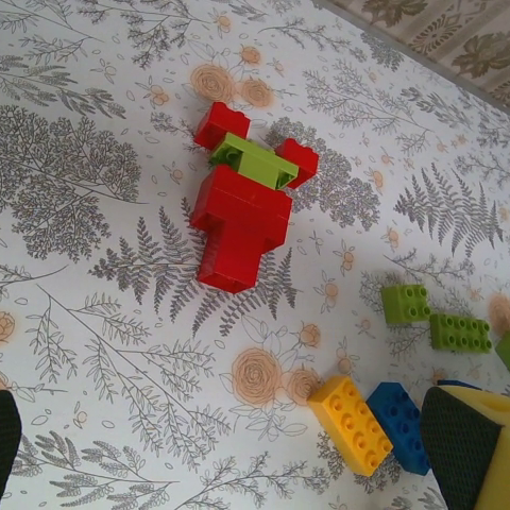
After a vertical cut through the gripper's center, which piece, right or left, should I keep to hold on to the green brick at (404, 302)?
right
With x counting up from the image's left edge, would assigning the green brick at (404, 302)'s x to the red lego brick at (220, 121) by mistake give an x that is too small or too large?
too large
Dragging a cursor across the photo from the right edge to the left edge, which would it pass first, the red lego brick at (220, 121) or the blue brick at (390, 403)?
the blue brick
If this image were spun half a turn, would the gripper appear left of the orange-yellow brick at (338, 404)?
no
A stop to keep the blue brick at (390, 403) from being dragged toward the gripper should go on which side of the blue brick at (390, 403), right or left, in the camera's view?
left
Pushing it away from the image centre, which direction does the orange-yellow brick at (338, 404) go: right or left?
right
